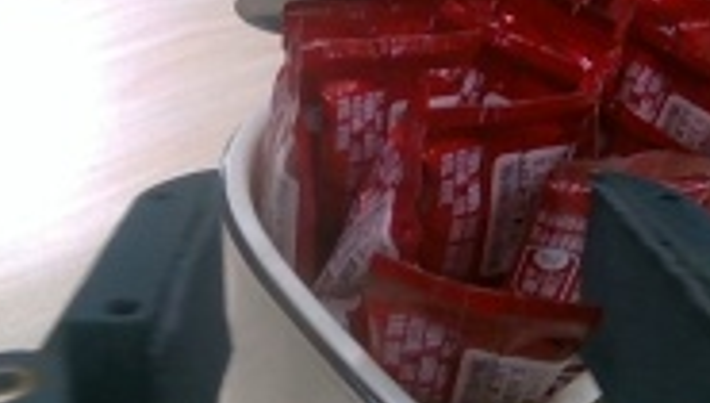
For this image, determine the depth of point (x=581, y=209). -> 115 mm.
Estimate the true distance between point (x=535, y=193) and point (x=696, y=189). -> 24 mm.
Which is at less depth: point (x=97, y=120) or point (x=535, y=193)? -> Point (x=535, y=193).
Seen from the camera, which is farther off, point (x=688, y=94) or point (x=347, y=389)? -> Point (x=688, y=94).
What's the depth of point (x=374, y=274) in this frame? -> 106 mm.
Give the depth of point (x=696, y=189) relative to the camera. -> 122 mm.
